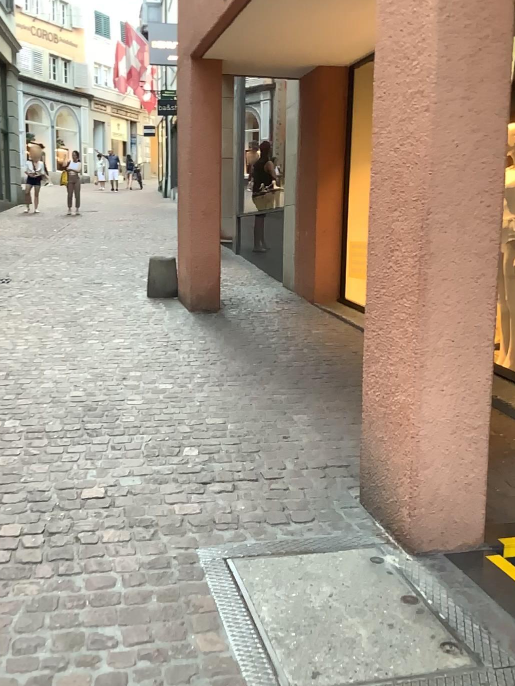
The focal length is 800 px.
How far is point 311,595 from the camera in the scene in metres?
2.56

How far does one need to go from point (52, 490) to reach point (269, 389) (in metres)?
1.75

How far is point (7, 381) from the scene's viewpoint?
485 cm

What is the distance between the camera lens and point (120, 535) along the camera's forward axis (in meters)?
2.93

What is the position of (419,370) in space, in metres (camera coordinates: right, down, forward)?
(0.57, 0.10, 2.83)

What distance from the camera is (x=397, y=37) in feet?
9.01

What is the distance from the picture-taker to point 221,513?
3.16 metres

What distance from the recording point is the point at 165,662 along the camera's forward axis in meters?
2.18

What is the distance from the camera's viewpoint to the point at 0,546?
2819 mm

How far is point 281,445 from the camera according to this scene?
12.7ft

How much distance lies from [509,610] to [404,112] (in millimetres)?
1665

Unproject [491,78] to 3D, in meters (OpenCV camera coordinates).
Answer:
(0.78, -0.88, 2.69)

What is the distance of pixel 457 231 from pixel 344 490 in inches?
48.9

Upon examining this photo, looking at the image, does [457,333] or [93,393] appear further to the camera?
[93,393]

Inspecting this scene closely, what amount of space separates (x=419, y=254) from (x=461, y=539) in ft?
3.39

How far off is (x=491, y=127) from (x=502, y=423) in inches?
80.8

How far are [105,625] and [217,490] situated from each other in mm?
1075

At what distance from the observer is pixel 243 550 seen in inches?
112

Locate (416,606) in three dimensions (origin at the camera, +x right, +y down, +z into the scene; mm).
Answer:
(496, 826, 2516)
